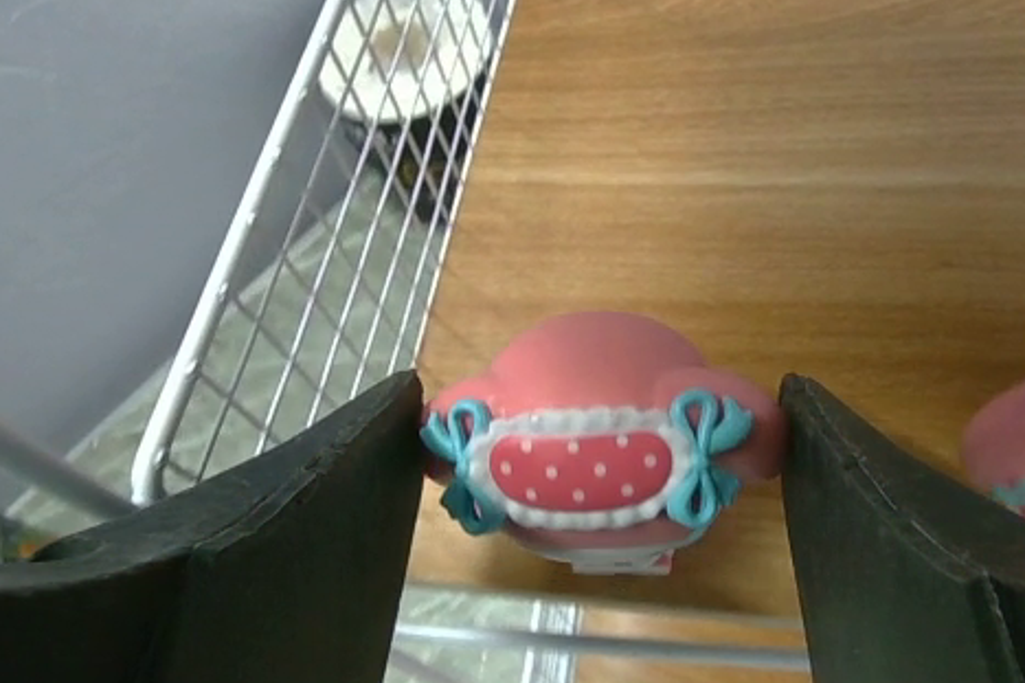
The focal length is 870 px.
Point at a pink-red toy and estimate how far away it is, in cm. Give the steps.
Pixel: (598, 446)
Opposite edges: (511, 344), (689, 544)
Size in pixels = √((689 − 511)² + (544 − 344)²) = 268 px
Real size ≈ 4.0 cm
Distance = focal length × real size / size in pixels = 870 × 4.0 / 268 = 13.0 cm
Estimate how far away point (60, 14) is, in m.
0.388
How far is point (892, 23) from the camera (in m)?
0.226
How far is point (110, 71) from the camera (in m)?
0.419
